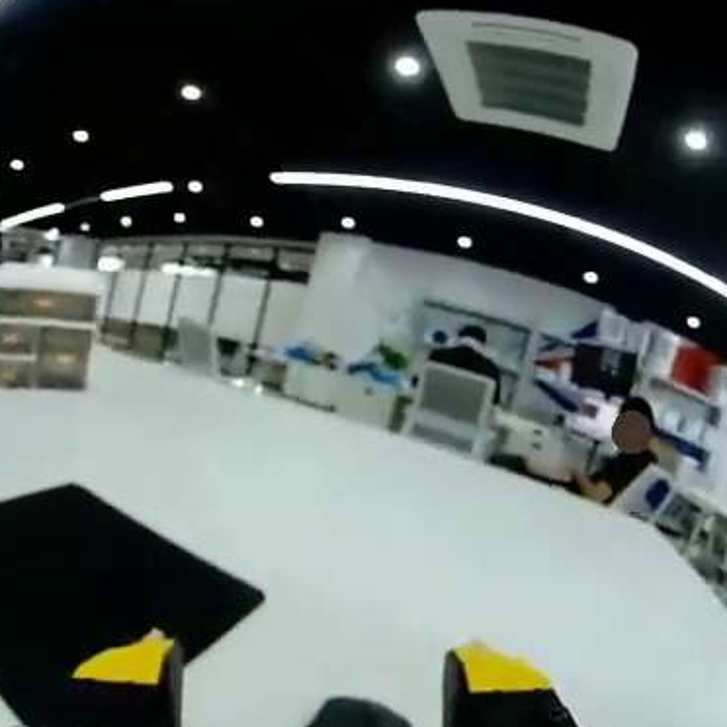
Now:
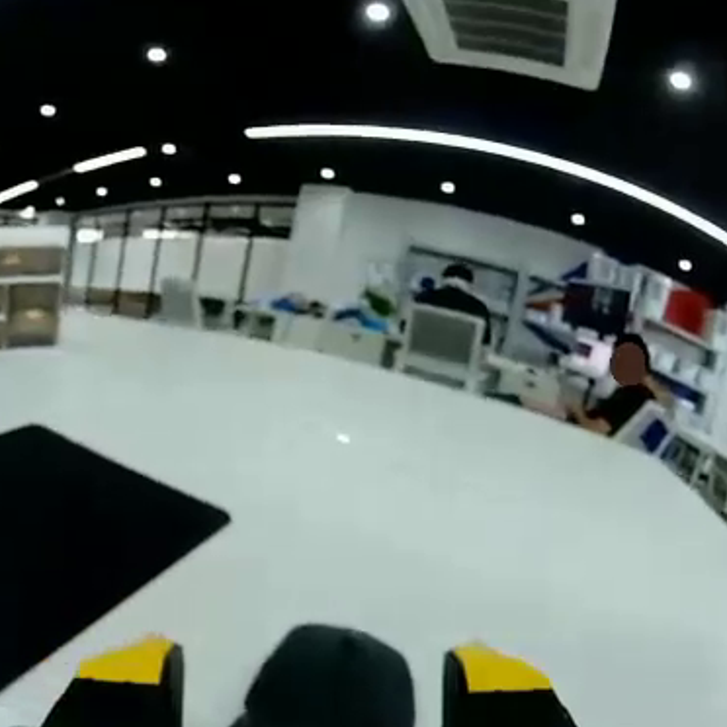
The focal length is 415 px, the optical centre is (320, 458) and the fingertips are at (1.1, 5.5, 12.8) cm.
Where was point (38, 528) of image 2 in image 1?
[89, 595]
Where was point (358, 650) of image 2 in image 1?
[376, 716]
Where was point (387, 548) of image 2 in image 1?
[400, 628]
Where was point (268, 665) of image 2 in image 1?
out of view
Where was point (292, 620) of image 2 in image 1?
[324, 694]
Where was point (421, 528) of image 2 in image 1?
[429, 609]
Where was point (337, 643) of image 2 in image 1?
[360, 711]
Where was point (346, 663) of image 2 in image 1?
out of view
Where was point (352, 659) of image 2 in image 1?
[373, 725]
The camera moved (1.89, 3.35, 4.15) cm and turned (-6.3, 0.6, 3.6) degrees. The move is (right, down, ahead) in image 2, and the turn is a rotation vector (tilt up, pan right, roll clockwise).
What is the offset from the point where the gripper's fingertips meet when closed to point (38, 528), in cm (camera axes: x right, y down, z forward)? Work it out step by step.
Match in image 1: (89, 595)
Lens distortion: too large to triangulate
Estimated depth: about 21.0 cm
Right of the camera: about -17.4 cm
Down from the camera: about 4.3 cm
Offset = (right, down, depth) - fingertips = (-17.4, 4.3, 21.0) - (1.1, 5.5, 12.8) = (-18.5, -1.2, 8.2) cm
Would closing now pinch that exact spot? no
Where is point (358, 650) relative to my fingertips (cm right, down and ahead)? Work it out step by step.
Match in image 1: (376, 716)
Lens distortion: too large to triangulate
Estimated depth: about 14.9 cm
Right of the camera: about 1.5 cm
Down from the camera: about 7.5 cm
Offset = (right, down, depth) - fingertips = (1.5, 7.5, 14.9) - (1.1, 5.5, 12.8) = (0.4, 2.0, 2.1) cm
Would closing now pinch that exact spot? no
